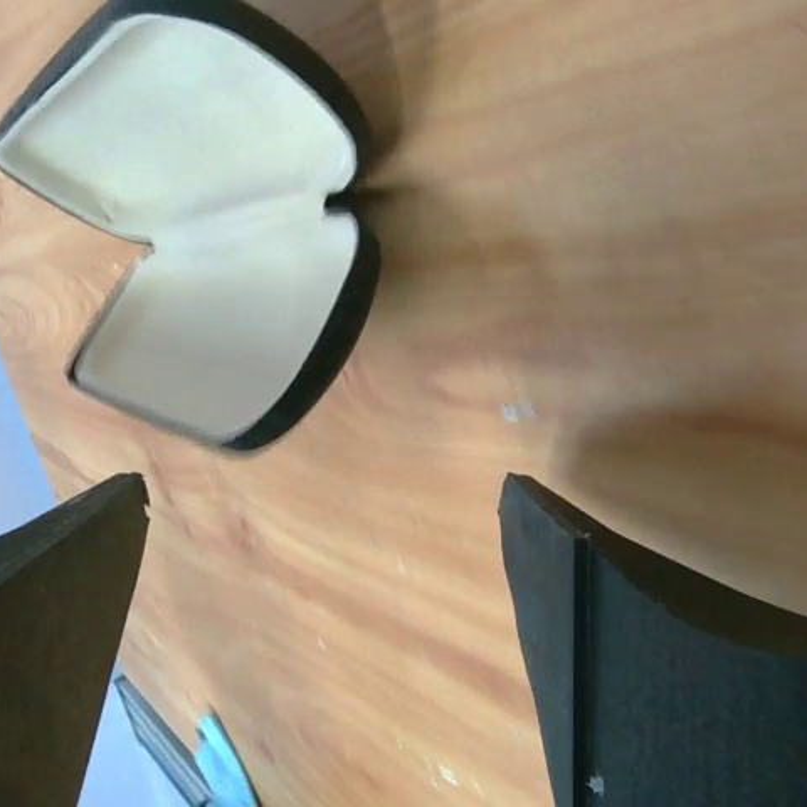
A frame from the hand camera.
claw tip to the case lid distance (meters) ... 0.092
